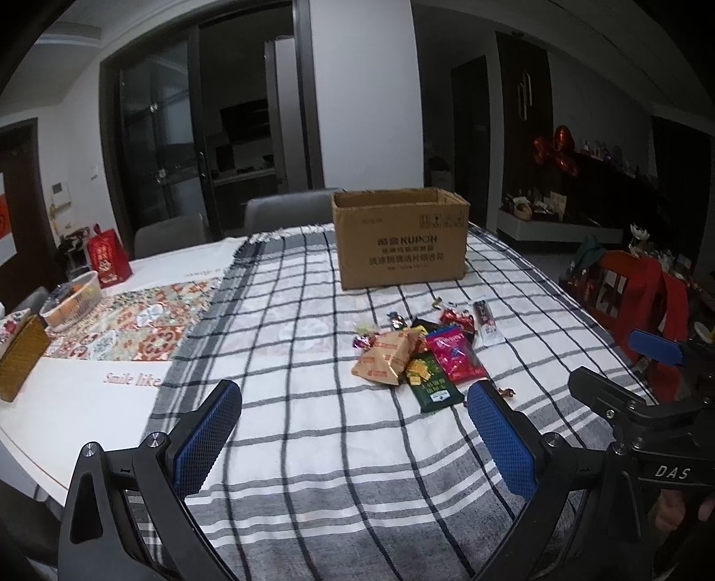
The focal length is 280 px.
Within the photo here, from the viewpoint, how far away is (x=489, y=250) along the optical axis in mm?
620

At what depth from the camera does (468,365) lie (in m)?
0.30

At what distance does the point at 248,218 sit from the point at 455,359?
0.84 metres

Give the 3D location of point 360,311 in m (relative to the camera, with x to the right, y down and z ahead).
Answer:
(0.010, 0.012, 0.441)

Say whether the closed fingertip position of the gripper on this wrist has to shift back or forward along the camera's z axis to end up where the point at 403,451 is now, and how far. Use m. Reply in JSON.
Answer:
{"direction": "forward", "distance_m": 0.106}

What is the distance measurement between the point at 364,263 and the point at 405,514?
38.1 cm

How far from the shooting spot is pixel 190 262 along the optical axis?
2.378 feet

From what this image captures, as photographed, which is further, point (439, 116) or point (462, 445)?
point (439, 116)

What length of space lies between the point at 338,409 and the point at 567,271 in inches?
29.39

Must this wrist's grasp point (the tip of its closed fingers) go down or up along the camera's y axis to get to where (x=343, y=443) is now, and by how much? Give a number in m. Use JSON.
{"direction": "down", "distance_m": 0.104}

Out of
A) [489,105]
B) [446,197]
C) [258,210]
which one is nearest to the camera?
[446,197]

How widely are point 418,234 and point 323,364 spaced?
0.26 metres

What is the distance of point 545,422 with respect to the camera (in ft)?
0.76

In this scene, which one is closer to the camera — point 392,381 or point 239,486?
point 239,486

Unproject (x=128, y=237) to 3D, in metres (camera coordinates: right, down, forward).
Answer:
(-1.704, -0.504, 1.502)

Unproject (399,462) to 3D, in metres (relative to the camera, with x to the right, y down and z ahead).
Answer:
(0.043, 0.150, 0.226)

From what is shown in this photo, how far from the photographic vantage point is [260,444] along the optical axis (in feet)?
0.81

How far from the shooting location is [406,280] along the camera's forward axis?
1.628 feet

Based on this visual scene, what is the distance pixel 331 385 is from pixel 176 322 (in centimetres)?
35.2

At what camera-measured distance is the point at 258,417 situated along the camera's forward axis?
27.9 cm

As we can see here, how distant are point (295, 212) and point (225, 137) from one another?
3277 millimetres

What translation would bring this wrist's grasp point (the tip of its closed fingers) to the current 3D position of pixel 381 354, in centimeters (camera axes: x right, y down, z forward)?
(3.1, 2.3, 18.2)

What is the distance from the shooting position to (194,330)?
1.393 ft

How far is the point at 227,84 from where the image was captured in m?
2.48

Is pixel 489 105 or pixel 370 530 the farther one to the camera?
pixel 489 105

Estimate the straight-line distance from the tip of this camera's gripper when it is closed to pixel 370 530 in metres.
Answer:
0.16

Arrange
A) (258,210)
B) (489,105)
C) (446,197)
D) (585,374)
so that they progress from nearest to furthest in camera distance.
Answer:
1. (585,374)
2. (446,197)
3. (258,210)
4. (489,105)
